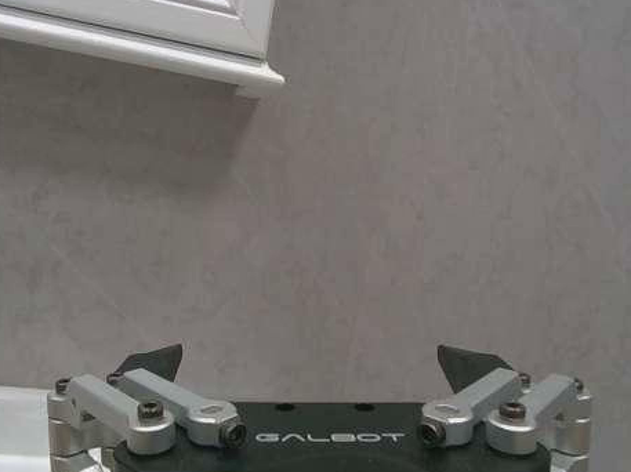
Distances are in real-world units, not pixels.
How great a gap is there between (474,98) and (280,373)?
419mm

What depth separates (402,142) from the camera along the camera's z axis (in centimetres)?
66.4

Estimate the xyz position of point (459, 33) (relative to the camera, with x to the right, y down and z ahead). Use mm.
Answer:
(174, -247, 661)

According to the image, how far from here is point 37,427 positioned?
0.579 meters

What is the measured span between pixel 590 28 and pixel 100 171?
0.636 meters

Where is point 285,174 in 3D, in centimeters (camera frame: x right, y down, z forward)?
(-3.6, -7.2, 63.2)

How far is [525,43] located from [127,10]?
0.487 m

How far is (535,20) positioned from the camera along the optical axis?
68.5 cm

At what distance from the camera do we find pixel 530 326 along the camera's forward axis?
2.490 feet

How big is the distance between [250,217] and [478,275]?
12.36 inches

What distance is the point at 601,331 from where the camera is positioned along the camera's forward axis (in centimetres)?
79.1

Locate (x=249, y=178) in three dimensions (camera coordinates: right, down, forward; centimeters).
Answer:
(-7.7, -6.7, 62.2)

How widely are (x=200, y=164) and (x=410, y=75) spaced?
0.897 ft

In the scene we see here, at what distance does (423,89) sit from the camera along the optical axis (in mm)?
660

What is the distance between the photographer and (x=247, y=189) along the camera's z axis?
623 millimetres

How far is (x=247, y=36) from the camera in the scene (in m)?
0.488

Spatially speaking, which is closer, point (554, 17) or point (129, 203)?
point (129, 203)

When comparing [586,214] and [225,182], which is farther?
[586,214]

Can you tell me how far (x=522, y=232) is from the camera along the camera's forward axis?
0.730m

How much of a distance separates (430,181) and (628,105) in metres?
0.304

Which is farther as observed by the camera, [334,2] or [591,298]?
[591,298]
